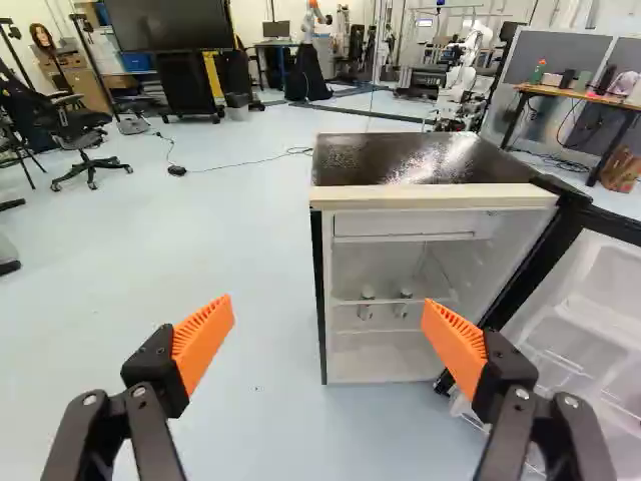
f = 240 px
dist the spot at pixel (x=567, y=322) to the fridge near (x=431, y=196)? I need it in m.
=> About 0.34 m apart.
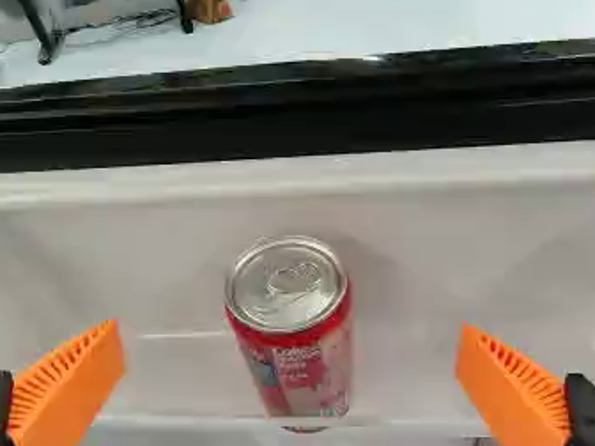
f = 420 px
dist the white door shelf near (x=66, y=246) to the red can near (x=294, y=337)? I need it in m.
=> About 0.15 m apart.
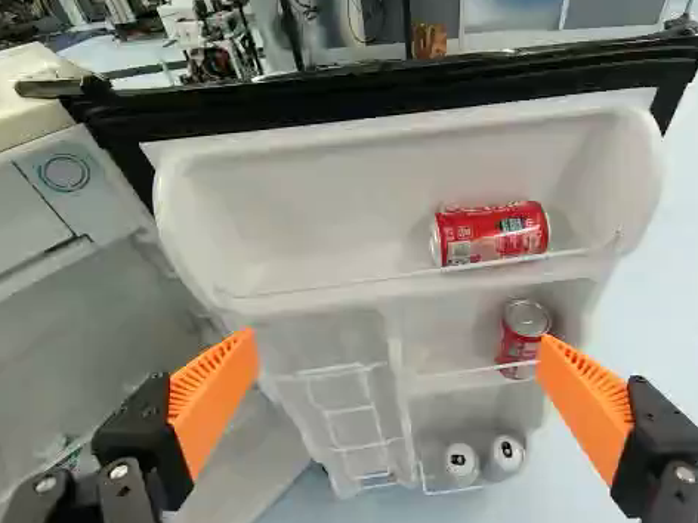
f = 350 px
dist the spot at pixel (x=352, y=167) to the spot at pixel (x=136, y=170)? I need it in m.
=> About 0.17 m apart.
